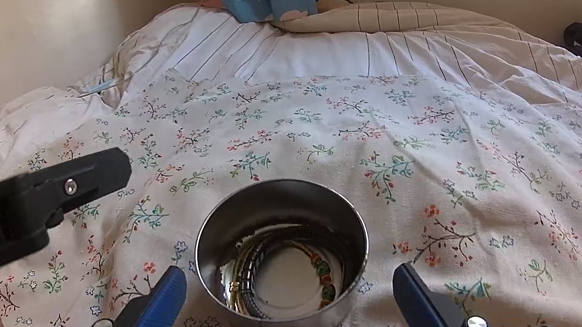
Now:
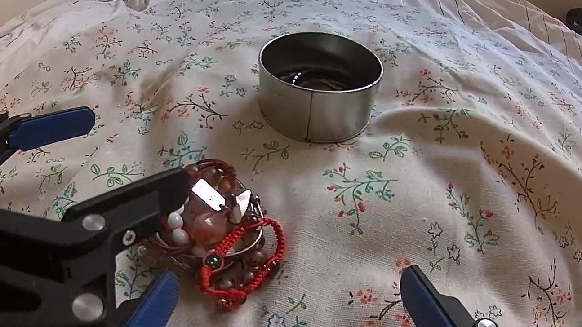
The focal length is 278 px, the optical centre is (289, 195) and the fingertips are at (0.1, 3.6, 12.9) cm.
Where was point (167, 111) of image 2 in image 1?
[113, 298]
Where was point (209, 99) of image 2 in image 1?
[155, 285]
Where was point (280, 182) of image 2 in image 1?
out of view
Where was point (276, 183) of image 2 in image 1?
out of view
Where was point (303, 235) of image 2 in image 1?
out of view
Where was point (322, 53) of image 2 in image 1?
[295, 199]
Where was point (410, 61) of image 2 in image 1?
[411, 190]
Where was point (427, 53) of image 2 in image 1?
[434, 169]
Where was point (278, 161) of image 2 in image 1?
out of view
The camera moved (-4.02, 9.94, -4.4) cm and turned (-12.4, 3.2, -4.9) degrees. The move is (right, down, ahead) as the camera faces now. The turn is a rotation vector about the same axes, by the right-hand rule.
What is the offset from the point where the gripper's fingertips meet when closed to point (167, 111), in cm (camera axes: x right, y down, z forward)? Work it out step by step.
Same point in image 1: (113, 298)
Lens distortion: too large to triangulate
Depth ≈ 21.1 cm
Right of the camera ≈ -10.3 cm
Down from the camera ≈ -7.1 cm
Offset = (right, down, depth) - fingertips = (-10.3, -7.1, 21.1) - (0.1, 3.6, 12.9) = (-10.4, -10.7, 8.2) cm
Between the fingers? no
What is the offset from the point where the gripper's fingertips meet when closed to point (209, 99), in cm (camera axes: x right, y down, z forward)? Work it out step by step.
Same point in image 1: (155, 285)
Lens distortion: too large to triangulate
Depth ≈ 22.3 cm
Right of the camera ≈ -6.9 cm
Down from the camera ≈ -8.3 cm
Offset = (right, down, depth) - fingertips = (-6.9, -8.3, 22.3) - (0.1, 3.6, 12.9) = (-7.0, -11.9, 9.4) cm
Between the fingers? no
